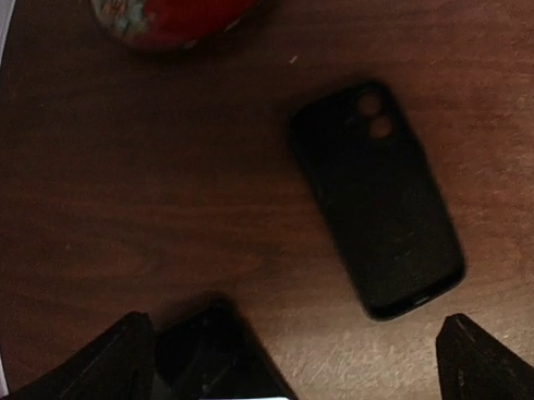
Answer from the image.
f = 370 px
1. left or right to line up w/ the phone at pixel (356, 148)?
Right, no doubt.
2. Given the gripper's current pointing direction, how far ahead of the fingertips is the phone at pixel (356, 148)? Roughly is fine.
Around 15 cm to go.
